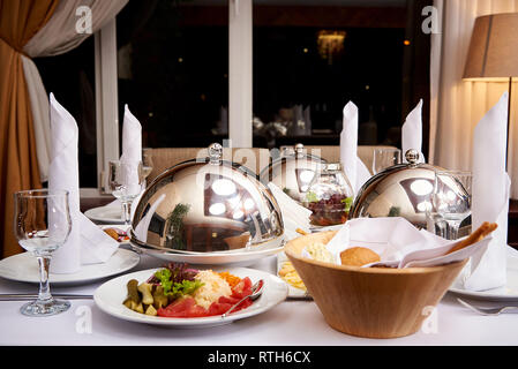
real length of the salad plate with vegetables seen at x=190, y=295?
253 millimetres.
Need the white folded napkin seen at x=489, y=196's length.
280 millimetres.
So how long's the wine glass seen at x=43, y=240?
173 millimetres.
What is the longest dimension of the white plate seen at x=119, y=293?
254 millimetres.
